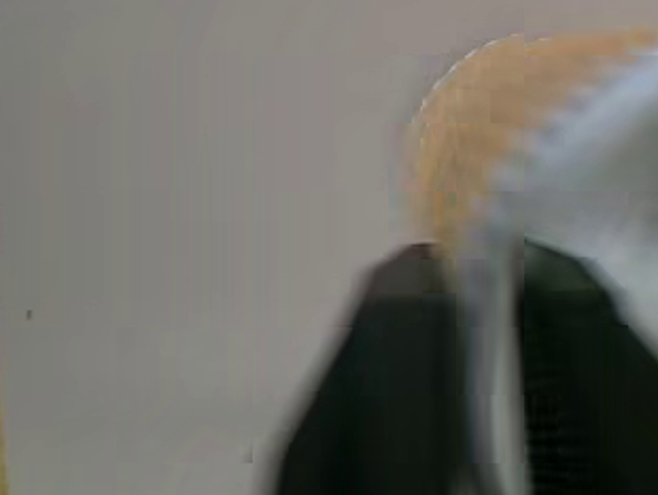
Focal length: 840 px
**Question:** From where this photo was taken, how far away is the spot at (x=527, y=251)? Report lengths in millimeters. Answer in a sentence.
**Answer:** The spot at (x=527, y=251) is at a depth of 84 millimeters.

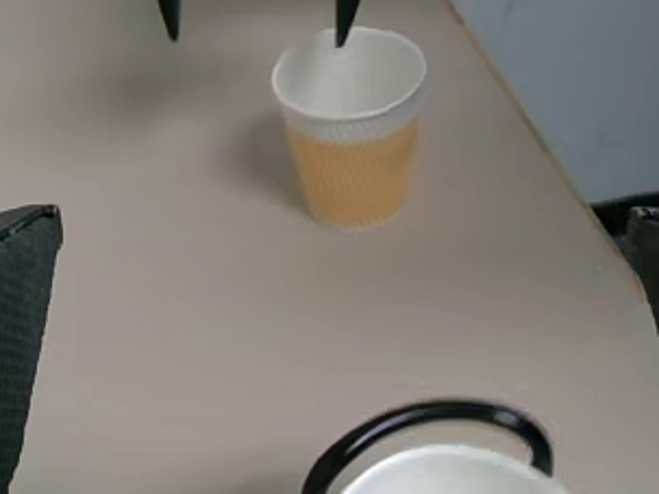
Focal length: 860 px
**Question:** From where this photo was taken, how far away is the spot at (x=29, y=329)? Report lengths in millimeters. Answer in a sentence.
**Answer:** The spot at (x=29, y=329) is at a depth of 91 millimeters.

